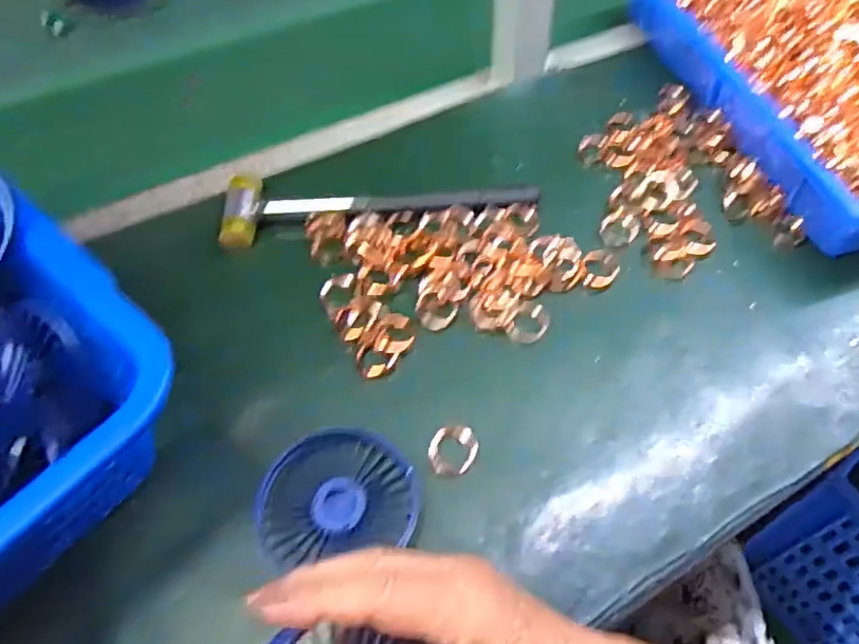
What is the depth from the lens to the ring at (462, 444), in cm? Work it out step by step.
Edges: (426, 450), (479, 450)
True span across the line of sight ≈ 3.2 cm
Span in pixels = 479 − 426 = 53 px
Focal length ≈ 640 px
Distance = focal length × true span ÷ span in pixels = 640 × 3.2 ÷ 53 = 38.6 cm
